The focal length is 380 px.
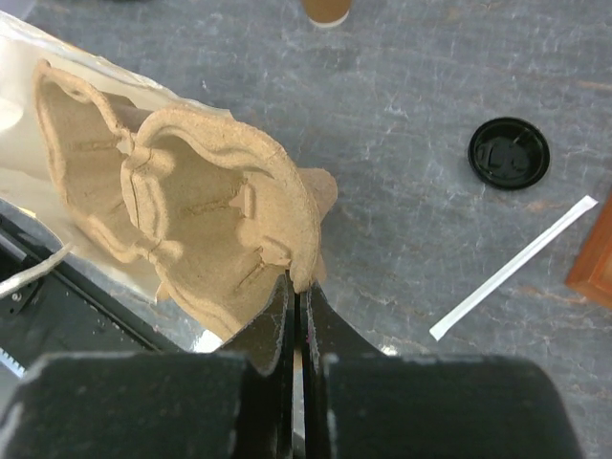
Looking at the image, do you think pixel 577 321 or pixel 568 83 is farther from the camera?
pixel 568 83

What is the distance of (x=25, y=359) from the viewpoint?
1.615ft

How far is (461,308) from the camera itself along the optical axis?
0.422 meters

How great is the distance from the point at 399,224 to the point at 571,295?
0.661 ft

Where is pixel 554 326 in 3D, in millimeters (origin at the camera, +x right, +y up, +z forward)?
(274, -105, 405)

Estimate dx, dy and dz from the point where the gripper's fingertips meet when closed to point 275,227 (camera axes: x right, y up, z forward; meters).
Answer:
(-0.011, 0.022, 0.028)

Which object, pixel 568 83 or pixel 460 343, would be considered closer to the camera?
pixel 460 343

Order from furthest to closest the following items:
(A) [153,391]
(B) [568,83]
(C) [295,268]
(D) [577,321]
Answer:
1. (B) [568,83]
2. (D) [577,321]
3. (C) [295,268]
4. (A) [153,391]

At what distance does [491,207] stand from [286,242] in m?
0.354

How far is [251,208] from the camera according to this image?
18.4 cm

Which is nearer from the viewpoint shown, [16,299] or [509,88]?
[509,88]

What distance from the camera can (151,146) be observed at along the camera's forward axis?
156mm

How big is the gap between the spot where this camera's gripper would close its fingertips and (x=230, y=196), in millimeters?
63

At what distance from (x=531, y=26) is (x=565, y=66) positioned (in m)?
0.071

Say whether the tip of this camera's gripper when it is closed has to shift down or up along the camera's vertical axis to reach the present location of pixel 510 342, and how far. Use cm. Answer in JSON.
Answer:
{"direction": "down", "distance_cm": 10.3}

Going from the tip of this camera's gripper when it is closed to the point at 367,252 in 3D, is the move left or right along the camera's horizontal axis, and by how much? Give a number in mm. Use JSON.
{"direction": "right", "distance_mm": 79}

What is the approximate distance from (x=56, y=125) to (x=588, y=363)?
52.0 cm

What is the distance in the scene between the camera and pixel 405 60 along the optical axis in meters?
0.499

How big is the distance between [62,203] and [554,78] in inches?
21.47

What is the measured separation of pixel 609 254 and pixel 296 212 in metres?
0.399

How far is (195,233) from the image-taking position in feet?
0.609

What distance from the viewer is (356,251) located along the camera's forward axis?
17.97 inches

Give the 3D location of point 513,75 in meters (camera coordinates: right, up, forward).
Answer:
(0.267, 0.198, 0.471)

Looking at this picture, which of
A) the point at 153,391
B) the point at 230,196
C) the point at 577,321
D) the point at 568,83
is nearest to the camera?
the point at 153,391

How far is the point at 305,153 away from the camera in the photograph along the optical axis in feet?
1.621

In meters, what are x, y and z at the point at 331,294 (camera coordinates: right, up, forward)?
(0.033, -0.076, 0.450)

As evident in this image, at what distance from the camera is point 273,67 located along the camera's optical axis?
1.737 feet
